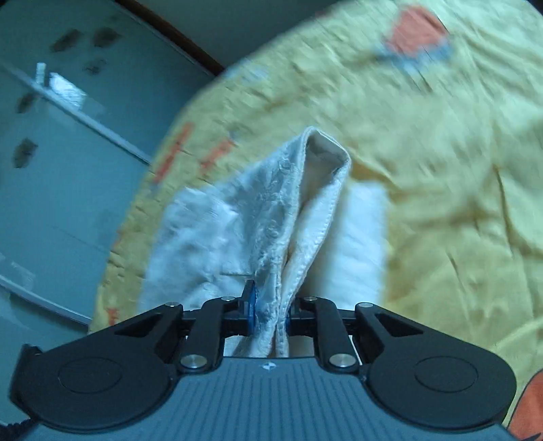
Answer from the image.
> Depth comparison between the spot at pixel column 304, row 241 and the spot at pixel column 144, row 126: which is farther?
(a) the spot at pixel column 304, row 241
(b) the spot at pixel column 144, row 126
b
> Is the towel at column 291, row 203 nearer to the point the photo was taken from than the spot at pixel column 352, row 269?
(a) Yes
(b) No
a
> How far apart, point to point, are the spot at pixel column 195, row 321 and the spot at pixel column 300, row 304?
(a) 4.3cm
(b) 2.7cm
a
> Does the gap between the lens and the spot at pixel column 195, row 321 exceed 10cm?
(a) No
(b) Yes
a
